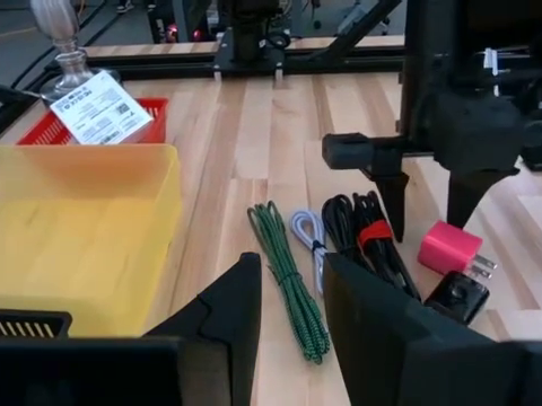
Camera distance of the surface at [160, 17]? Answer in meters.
2.312 m or so.
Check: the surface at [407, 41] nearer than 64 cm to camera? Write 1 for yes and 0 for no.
1
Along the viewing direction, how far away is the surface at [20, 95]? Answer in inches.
Maybe 22.3 in.
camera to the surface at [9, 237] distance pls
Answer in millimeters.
About 369 mm.
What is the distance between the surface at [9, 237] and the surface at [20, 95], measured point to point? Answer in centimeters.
That's roughly 31.3 cm.
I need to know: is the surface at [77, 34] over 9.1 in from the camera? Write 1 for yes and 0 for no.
1
